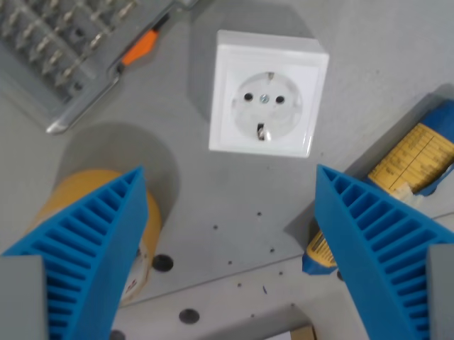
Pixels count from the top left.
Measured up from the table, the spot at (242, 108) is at 37 mm.
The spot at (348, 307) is 0 mm above the table.
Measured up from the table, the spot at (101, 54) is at 19 mm.
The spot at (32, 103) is 21 mm above the table.
